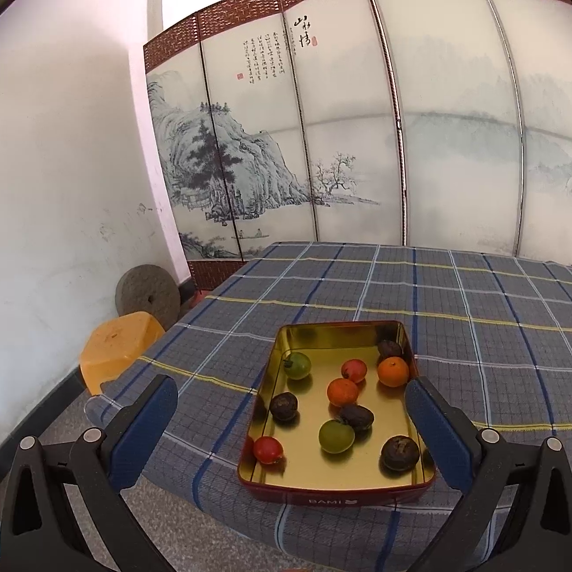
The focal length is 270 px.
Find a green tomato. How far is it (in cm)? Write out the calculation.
Position in the image: (297, 366)
Edge pixels: (297, 352), (297, 379)
Span in pixels = 379 - 352 = 27 px
True span: about 3.6 cm
Distance = focal length * true span / span in pixels = 270 * 3.6 / 27 = 36.0 cm
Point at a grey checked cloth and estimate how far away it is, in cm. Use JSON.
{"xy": [500, 336], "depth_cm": 34.1}
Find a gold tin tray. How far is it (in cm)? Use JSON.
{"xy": [312, 475], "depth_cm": 23.2}
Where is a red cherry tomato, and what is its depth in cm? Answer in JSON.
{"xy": [268, 451], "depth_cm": 23.8}
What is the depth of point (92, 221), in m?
1.209
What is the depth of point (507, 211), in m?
0.741
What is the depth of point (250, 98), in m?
1.079
